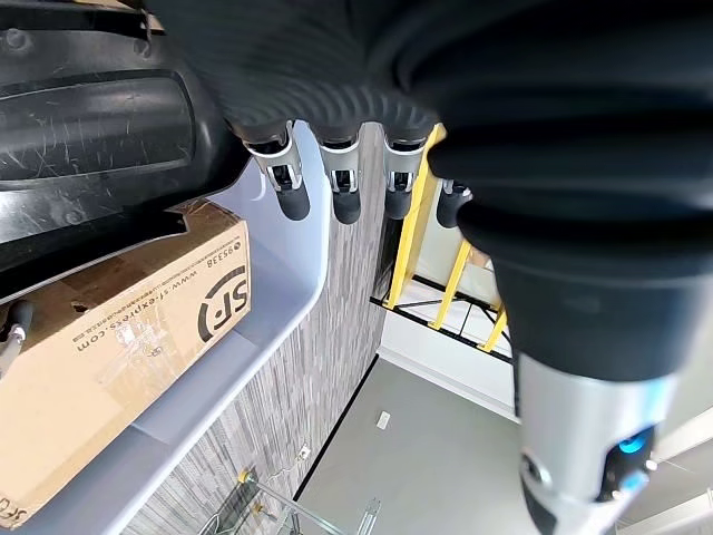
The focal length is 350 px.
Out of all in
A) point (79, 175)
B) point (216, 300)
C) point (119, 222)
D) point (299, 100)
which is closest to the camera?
point (299, 100)

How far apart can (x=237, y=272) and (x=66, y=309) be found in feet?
0.57

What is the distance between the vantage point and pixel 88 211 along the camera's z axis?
234mm

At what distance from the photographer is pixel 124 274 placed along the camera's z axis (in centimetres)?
29.8

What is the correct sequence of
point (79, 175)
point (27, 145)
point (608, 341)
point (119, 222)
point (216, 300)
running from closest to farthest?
point (608, 341)
point (27, 145)
point (79, 175)
point (119, 222)
point (216, 300)

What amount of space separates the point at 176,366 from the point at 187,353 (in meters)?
0.02

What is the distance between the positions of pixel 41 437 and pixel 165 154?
0.803ft

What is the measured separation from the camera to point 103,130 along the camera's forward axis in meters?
0.21

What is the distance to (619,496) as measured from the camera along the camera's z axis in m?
0.06

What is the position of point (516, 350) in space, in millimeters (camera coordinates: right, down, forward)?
(30, 12, 68)

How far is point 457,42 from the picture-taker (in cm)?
5.0

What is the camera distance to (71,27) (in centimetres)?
17.6

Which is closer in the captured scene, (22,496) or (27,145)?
(27,145)

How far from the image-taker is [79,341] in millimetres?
271

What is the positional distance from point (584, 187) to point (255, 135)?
3.64 inches

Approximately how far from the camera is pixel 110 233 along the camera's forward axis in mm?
252

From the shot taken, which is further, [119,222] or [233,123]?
[119,222]

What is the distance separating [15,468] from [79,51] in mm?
300

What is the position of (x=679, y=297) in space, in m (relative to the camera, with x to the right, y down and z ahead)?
(0.043, 0.001, 0.048)

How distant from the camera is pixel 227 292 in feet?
1.38

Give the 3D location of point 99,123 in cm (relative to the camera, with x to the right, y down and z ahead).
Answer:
(-15.9, -9.9, 21.1)

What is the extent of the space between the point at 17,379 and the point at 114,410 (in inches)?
4.43
